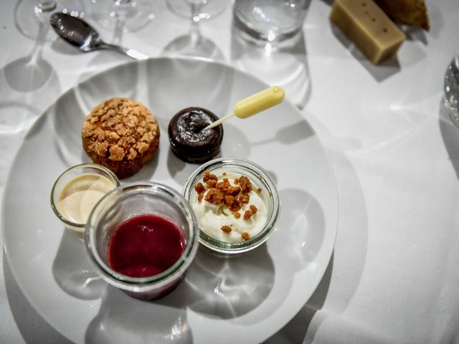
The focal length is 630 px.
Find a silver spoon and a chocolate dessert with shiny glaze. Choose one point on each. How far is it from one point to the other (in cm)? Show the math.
Silver spoon: at (85, 36), depth ≈ 49.3 cm
Chocolate dessert with shiny glaze: at (194, 135), depth ≈ 43.8 cm
Difference in the image plane ≈ 12.0 cm
Depth difference = 49.3 − 43.8 = 5.5 cm
Total distance = √(difference in the image plane² + depth difference²) = √(12.0² + 5.5²) = 13.2 cm
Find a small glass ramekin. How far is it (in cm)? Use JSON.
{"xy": [129, 209], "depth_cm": 40.8}
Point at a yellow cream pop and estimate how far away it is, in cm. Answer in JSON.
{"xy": [254, 104], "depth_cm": 42.1}
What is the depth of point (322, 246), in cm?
41.9
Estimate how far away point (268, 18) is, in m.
0.530
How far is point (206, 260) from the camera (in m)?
0.420
